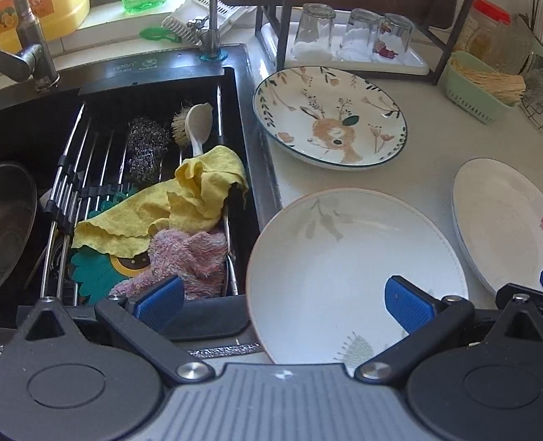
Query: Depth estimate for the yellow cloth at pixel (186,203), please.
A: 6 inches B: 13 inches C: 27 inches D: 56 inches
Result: B
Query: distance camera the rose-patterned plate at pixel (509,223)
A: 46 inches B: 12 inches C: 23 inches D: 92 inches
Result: B
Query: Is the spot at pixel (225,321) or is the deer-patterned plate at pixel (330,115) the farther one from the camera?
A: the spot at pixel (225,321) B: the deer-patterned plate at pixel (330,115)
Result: B
